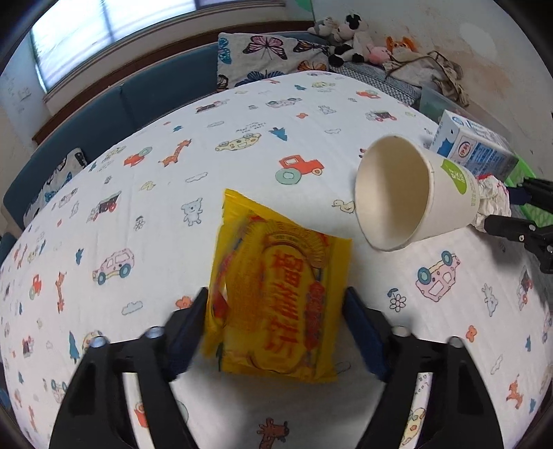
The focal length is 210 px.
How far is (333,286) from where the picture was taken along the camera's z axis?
10.6cm

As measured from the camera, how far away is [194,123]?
25.2 centimetres

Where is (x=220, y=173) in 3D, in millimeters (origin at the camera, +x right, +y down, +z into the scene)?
(-51, -57, 187)

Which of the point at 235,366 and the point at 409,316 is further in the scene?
the point at 409,316

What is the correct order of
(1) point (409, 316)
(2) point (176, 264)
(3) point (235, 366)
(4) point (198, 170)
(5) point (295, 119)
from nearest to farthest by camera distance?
(3) point (235, 366)
(1) point (409, 316)
(2) point (176, 264)
(4) point (198, 170)
(5) point (295, 119)

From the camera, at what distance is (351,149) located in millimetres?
195

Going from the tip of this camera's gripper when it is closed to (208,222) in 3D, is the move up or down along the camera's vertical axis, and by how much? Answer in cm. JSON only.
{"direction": "up", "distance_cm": 4.4}

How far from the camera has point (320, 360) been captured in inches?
3.57

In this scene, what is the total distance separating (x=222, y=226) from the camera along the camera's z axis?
4.30 inches

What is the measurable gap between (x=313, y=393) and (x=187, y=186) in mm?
190

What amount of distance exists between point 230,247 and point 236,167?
0.11 meters

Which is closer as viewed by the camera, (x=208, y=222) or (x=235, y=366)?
(x=235, y=366)

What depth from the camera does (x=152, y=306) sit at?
12.5 centimetres

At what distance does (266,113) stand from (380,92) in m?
0.23

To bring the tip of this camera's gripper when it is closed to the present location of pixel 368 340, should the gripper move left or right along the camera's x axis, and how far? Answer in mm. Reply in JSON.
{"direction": "right", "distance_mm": 39}

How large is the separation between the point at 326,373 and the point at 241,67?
105.3 centimetres

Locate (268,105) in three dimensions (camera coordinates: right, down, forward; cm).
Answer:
(-1.1, -18.1, 25.9)

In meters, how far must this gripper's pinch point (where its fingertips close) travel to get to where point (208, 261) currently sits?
0.05

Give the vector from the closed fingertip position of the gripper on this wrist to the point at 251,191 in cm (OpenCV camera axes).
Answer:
(-2.0, -7.1, 4.1)

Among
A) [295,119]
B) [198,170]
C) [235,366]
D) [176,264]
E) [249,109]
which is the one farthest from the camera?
[249,109]

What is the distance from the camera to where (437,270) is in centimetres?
12.2

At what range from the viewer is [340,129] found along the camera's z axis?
8.49 inches

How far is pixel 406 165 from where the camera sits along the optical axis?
96mm

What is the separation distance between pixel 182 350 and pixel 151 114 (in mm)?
1074

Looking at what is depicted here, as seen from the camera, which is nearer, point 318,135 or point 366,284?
point 366,284

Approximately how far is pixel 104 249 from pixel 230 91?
12.69 inches

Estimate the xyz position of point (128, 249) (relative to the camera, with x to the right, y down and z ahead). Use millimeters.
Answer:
(-127, 13, 151)
